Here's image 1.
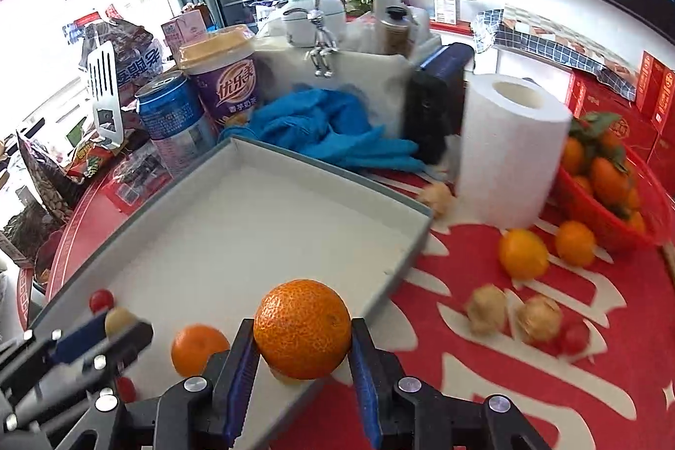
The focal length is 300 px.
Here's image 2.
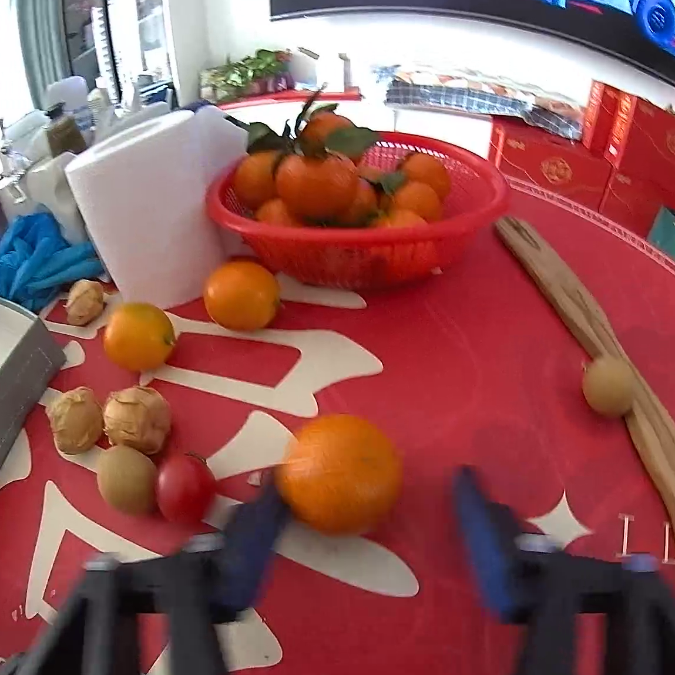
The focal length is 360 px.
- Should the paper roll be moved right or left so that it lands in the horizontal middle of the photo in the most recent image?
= right
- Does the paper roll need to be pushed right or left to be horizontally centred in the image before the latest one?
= left
